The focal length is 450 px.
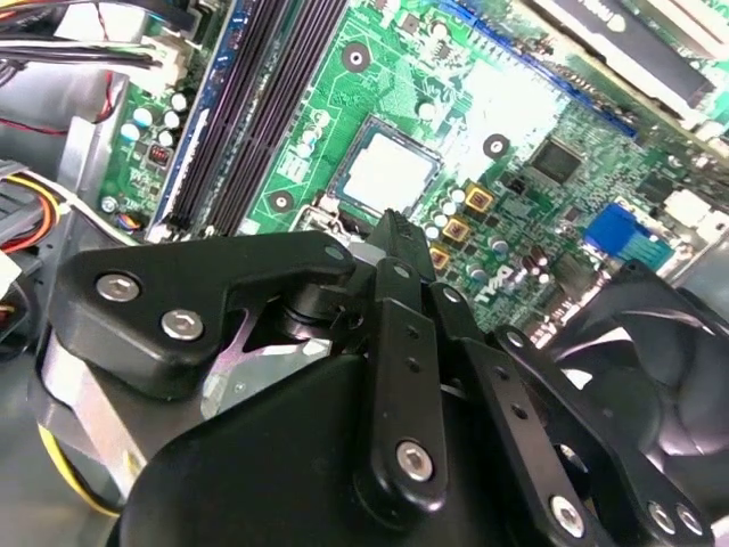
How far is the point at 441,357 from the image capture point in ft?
0.357

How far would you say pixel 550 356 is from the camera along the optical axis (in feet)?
0.670

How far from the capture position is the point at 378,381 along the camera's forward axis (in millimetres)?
76

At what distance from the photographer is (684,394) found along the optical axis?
14.7cm

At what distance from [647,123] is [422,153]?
8.9cm

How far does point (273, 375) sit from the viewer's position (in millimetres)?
210

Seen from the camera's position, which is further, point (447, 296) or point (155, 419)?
point (447, 296)

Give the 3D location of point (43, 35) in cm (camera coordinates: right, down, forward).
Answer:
(-10.3, -7.6, 14.4)

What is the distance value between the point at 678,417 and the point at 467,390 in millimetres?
98

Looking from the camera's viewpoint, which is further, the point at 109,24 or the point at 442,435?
the point at 109,24

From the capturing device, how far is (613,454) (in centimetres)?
9.7

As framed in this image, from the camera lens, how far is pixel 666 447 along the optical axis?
5.64 inches

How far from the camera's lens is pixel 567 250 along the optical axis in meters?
0.237

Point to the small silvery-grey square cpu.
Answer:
[391, 177]

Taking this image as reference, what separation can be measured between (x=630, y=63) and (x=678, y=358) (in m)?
0.099

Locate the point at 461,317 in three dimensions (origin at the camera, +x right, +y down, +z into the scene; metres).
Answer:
(0.027, 0.013, 0.124)

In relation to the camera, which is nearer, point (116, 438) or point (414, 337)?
point (116, 438)

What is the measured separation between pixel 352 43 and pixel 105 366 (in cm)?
16.5
